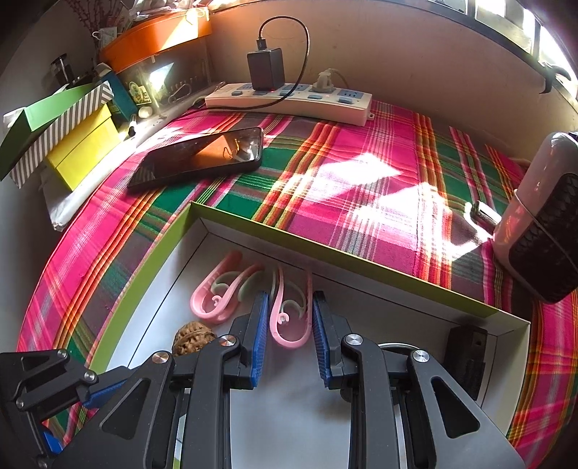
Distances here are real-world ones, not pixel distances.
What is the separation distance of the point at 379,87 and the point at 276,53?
0.194 meters

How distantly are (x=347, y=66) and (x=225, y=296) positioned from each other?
416mm

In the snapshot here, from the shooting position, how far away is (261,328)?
3.49 inches

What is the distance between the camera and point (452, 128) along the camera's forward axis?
25.5 centimetres

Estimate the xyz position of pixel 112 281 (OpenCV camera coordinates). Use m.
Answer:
(-0.155, 0.035, 0.150)

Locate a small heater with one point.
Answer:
[542, 224]

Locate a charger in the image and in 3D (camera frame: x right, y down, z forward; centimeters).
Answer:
(266, 70), at (-2.9, -23.9, 24.1)

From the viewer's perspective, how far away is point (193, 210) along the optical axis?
139 mm

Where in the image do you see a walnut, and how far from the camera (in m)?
[192, 343], 0.099 m

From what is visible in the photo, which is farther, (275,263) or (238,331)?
(275,263)

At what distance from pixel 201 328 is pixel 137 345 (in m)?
0.063

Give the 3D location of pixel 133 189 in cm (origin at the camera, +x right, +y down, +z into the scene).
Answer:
(-17.3, -6.0, 20.2)

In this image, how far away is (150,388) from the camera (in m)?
0.049

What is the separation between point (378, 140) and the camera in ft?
0.734

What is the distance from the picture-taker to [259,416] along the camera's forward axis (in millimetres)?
95

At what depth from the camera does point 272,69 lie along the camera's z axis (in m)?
0.241

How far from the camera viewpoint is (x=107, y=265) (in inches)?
6.26

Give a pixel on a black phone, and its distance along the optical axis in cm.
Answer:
[199,159], 20.6 cm

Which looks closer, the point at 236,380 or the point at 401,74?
the point at 236,380

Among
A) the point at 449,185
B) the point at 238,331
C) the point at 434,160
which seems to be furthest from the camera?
the point at 434,160

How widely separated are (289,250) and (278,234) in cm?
1.2

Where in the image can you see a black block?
(466, 357)

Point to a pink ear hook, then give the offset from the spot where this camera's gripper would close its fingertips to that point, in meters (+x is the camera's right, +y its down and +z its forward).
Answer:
(289, 314), offset (0.000, 0.003, -0.013)
